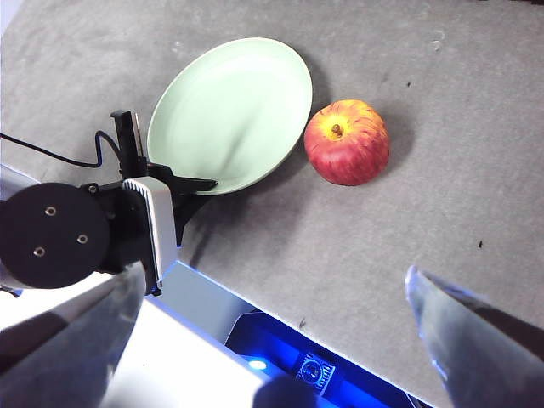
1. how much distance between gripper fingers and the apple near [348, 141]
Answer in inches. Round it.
It's 8 inches.
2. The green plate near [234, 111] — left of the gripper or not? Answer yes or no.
Yes
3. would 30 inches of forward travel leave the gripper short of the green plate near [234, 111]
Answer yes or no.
No
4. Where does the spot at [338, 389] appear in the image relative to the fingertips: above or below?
The spot at [338, 389] appears below the fingertips in the image.
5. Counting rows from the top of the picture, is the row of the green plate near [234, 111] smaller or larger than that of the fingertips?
The row number is smaller for the green plate near [234, 111].
